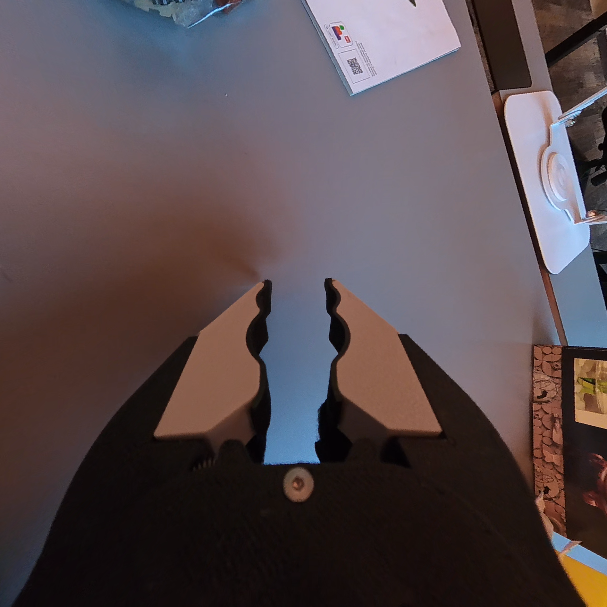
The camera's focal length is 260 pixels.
1. What distance is the white instruction booklet at pixel (387, 37) from the camera at? Roughly is fine.
221 millimetres.
2. Is the bare grey table at pixel (161, 164) at less than 80 millimetres from the camera?
No.
3. Compare the depth of the dark printed box at pixel (574, 430) and the point at (20, 127); which is closer to the camera?
The point at (20, 127).
